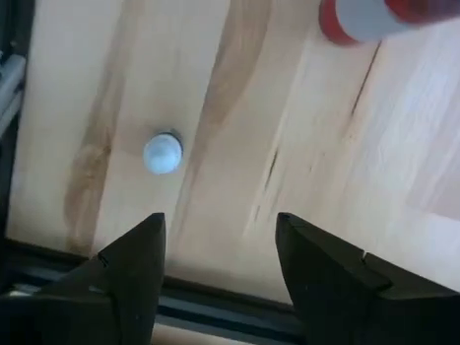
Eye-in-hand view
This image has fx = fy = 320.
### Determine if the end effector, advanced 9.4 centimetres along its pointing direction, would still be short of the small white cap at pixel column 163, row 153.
Nope.

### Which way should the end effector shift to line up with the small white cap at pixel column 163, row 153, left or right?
left

